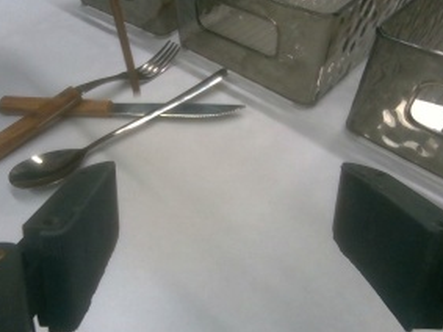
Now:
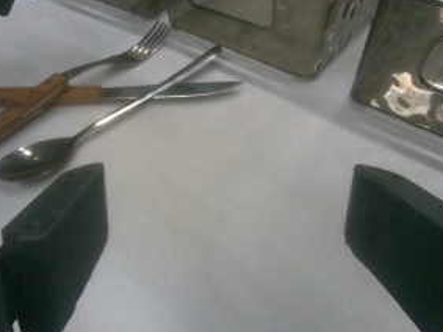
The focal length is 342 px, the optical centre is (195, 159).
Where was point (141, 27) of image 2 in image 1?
[153, 44]
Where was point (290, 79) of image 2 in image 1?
[290, 105]
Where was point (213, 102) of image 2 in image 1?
[216, 123]
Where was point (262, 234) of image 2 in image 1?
[253, 253]
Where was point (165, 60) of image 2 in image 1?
[173, 79]
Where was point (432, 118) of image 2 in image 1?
[420, 153]
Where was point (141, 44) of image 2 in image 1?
[151, 62]
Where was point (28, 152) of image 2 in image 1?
[41, 161]
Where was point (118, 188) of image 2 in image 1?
[122, 201]
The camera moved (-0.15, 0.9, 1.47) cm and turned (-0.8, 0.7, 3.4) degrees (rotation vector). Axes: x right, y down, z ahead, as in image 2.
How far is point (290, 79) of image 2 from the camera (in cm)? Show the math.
Same point in image 1: (290, 105)
Lens distortion: small
With the camera's turn undone = (290, 105) rotated by (0.8, -0.7, -3.4) degrees = (282, 95)
Parallax in y = 95 - 79 = 16 px
Pixels from centre = 95 - 159 = -64 px
Depth = (focal length × move down - pixels from centre × move ahead) / parallax = (342 × 0.9 - (-64) × 1.47) / 16 = (307.8 - (-94.08)) / 16 = 401.88 / 16 = 25.1 cm
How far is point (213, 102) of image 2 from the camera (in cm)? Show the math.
Same point in image 1: (216, 123)
Lens distortion: small
With the camera's turn undone = (216, 123) rotated by (0.8, -0.7, -3.4) degrees = (210, 117)
Parallax in y = 117 - 102 = 15 px
Pixels from centre = 117 - 159 = -42 px
Depth = (focal length × move down - pixels from centre × move ahead) / parallax = (342 × 0.9 - (-42) × 1.47) / 15 = (307.8 - (-61.74)) / 15 = 369.54 / 15 = 24.6 cm
